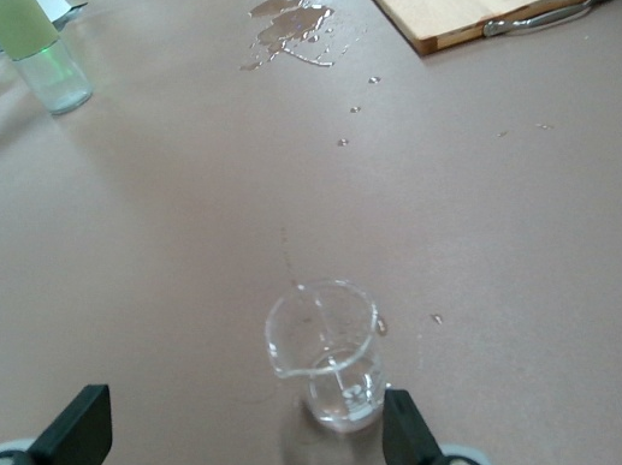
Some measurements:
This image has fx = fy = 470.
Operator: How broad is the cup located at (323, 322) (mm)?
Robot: Around 58 mm across.
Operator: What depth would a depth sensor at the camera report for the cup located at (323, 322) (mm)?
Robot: Somewhere near 267 mm.
